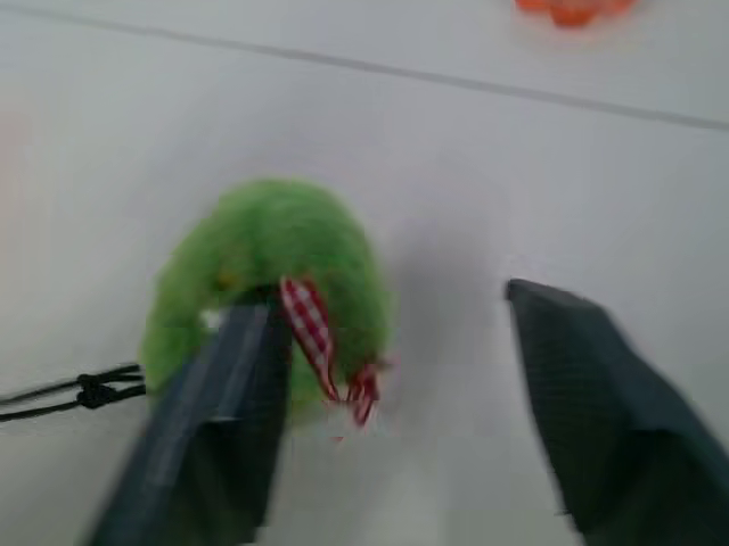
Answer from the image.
The depth of pixel (320, 363) is 10cm.
Checking pixel (238, 307) against pixel (191, 279), the farther from the camera turns out to be pixel (191, 279).
The extra depth of pixel (411, 497) over pixel (280, 397) is 2cm.
Between pixel (317, 225) and pixel (201, 363), the one lying at greater depth is pixel (317, 225).
As the crow flies, pixel (411, 497) to pixel (320, 363) is 4cm.
From pixel (238, 307) to pixel (191, 279) it is 3cm.
